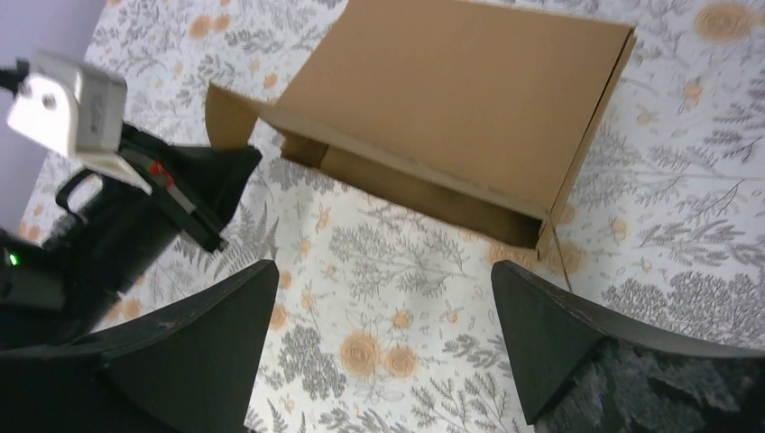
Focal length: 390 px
[INFO] end effector advance needed to reach the box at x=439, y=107: 0.180 m
[INFO] the box sideways distance from gripper: Right: 0.042 m
